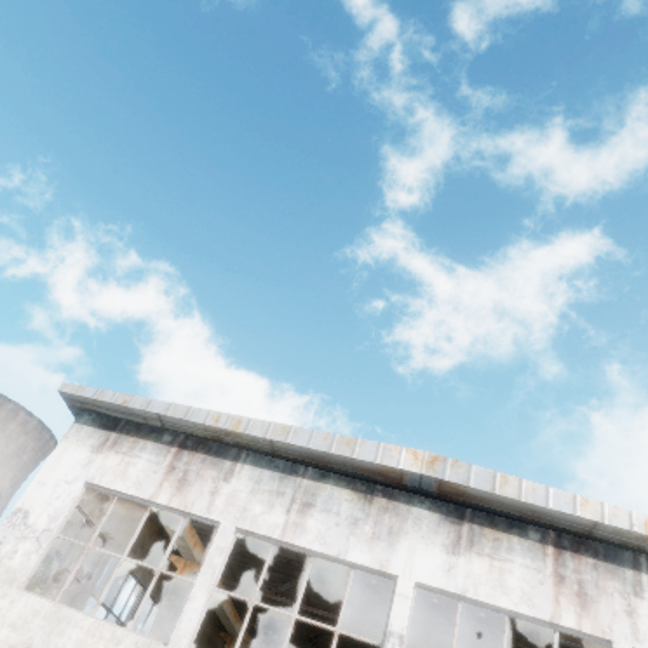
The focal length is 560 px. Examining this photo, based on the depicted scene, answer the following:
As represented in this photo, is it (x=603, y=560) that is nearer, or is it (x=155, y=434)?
(x=603, y=560)

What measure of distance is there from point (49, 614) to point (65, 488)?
289 cm

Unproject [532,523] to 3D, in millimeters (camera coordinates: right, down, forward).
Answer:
(4623, 4472, 12684)

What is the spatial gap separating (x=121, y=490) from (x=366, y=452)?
19.8ft

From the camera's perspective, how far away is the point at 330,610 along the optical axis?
72.8 ft

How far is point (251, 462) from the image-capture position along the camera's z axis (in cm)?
1381

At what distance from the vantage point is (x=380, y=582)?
1840cm

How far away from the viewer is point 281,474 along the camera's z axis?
13.5 meters

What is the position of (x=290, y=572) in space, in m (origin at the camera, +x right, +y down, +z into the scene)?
(-1.26, 8.99, 20.22)

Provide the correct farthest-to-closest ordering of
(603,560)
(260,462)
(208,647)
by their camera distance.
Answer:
1. (208,647)
2. (260,462)
3. (603,560)

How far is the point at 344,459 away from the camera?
43.4 ft

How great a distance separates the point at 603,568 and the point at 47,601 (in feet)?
38.3

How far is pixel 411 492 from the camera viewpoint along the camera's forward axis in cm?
1331

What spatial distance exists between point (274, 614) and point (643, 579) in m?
17.4

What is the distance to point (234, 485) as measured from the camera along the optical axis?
1341 centimetres

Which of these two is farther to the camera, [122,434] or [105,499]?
[105,499]

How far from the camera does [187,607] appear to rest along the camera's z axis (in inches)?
456

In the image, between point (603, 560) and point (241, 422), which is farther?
point (241, 422)

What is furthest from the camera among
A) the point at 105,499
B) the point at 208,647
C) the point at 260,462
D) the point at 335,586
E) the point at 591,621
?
the point at 208,647

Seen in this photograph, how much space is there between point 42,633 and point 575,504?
450 inches

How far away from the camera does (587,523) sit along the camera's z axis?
39.3ft

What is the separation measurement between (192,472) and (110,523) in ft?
17.5

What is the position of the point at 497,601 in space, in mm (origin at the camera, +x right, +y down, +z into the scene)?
(3463, 5605, 11423)
